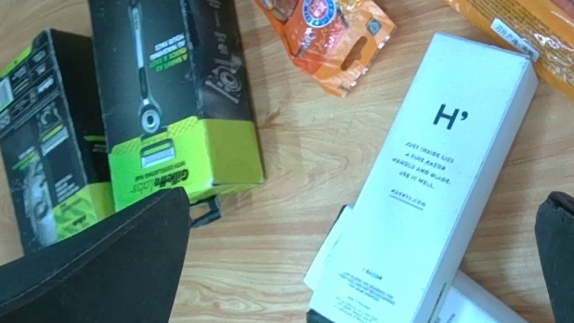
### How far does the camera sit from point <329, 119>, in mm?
approximately 403 millimeters

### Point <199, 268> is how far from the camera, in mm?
approximately 473 millimeters

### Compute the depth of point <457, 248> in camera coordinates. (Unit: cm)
approximately 30.5 centimeters

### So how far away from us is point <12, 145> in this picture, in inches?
approximately 20.8 inches

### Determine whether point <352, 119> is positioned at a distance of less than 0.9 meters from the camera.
yes

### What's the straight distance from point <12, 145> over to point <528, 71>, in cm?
approximately 42.2 centimeters

